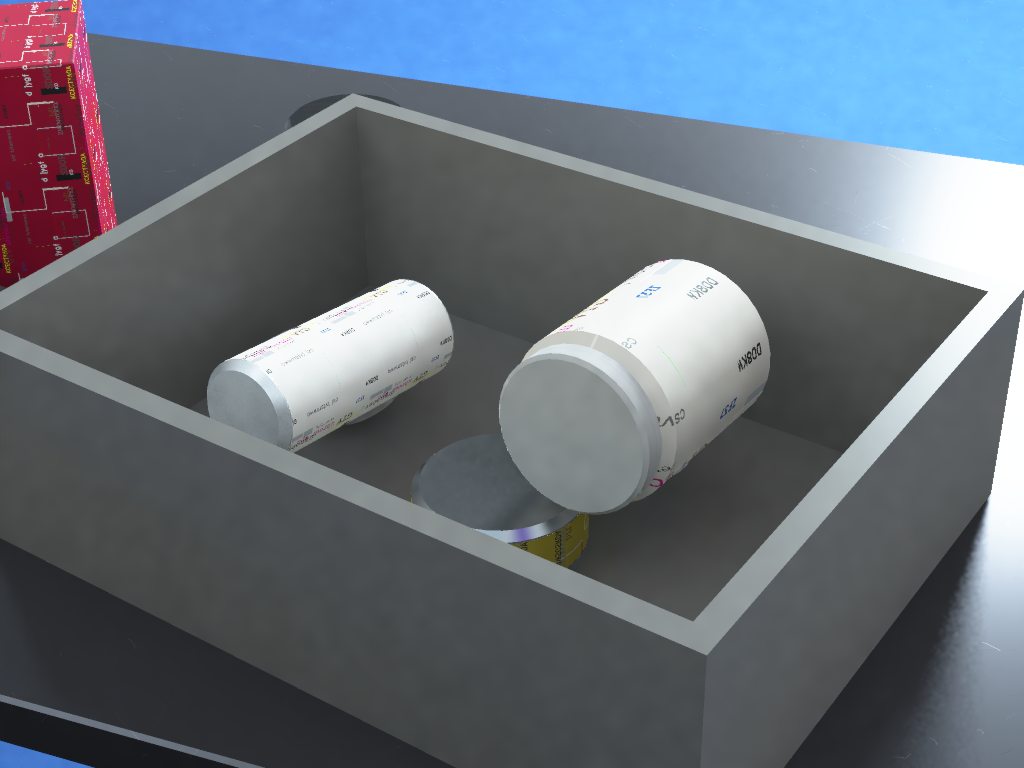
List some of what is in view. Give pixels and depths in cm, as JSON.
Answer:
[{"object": "can", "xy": [334, 366], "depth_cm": 84.1}]

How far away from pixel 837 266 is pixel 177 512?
33.7 centimetres

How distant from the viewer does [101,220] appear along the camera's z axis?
103.7 cm

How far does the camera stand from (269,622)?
2.526ft

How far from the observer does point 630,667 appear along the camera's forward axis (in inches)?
25.42

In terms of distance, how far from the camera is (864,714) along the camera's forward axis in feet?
2.500

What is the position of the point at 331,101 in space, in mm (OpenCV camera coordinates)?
(-123, -192, 1208)

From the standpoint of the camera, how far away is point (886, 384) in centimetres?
87.9

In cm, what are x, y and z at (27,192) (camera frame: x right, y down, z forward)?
(-27.6, -10.9, 101.1)

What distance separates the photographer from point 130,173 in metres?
1.200

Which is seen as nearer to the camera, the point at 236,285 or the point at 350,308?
the point at 350,308

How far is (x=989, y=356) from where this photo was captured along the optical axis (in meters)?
0.808

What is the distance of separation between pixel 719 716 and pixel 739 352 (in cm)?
22.1

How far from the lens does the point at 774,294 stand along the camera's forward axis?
89.3 cm

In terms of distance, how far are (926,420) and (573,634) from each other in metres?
0.199

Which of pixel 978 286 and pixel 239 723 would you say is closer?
pixel 239 723

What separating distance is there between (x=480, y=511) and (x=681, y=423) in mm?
107

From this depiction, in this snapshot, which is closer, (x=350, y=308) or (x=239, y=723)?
(x=239, y=723)
